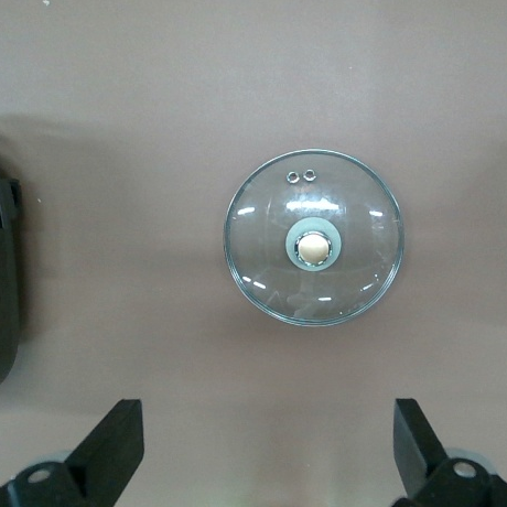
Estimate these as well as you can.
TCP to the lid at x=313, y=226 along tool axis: 38.0 cm
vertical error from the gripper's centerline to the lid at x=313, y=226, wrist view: up 5.5 cm
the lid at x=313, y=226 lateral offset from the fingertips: right 3.1 cm
